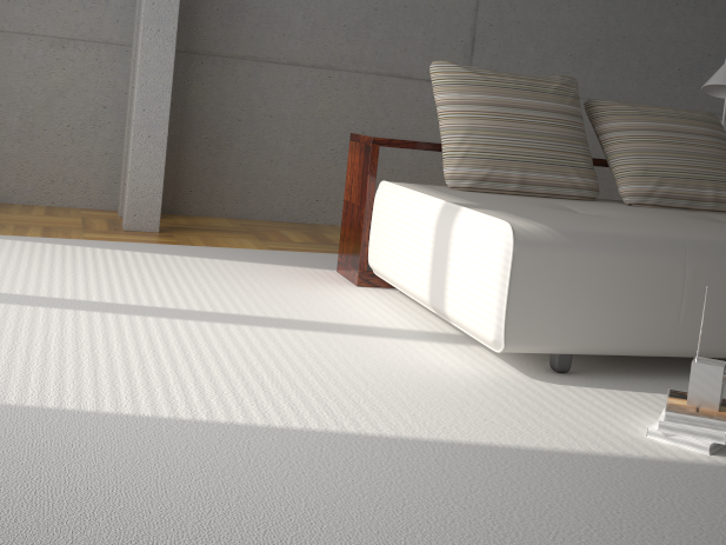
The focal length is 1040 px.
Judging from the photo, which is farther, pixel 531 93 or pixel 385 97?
pixel 385 97

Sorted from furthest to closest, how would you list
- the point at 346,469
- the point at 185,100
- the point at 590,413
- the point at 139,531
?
1. the point at 185,100
2. the point at 590,413
3. the point at 346,469
4. the point at 139,531

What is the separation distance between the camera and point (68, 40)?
6.70 m

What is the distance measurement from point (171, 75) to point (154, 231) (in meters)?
0.91

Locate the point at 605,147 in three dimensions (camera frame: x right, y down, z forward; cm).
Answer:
(120, -61, 506)

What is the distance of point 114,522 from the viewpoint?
6.92 ft

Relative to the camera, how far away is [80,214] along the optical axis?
658 centimetres

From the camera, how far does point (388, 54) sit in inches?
286

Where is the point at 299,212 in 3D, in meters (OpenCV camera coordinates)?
(-0.44, -0.42, 7.31)

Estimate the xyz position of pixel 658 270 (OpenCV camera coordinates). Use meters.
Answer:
(1.03, -0.01, 3.58)

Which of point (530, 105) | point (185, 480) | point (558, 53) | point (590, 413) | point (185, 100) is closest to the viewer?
point (185, 480)

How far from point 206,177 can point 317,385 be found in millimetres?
4109

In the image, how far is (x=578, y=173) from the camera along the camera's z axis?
485cm

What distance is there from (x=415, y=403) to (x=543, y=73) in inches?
197

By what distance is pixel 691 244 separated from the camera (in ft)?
11.9

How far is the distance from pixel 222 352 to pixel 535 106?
7.10 feet

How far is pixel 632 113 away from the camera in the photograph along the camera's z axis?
5.12 m

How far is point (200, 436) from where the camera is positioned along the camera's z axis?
2657 millimetres

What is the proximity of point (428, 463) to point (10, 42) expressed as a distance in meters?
5.04

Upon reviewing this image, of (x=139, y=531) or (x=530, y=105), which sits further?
(x=530, y=105)

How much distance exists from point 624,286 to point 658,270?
5.6 inches

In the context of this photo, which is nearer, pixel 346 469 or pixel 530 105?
pixel 346 469

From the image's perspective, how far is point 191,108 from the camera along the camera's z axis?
6.98m
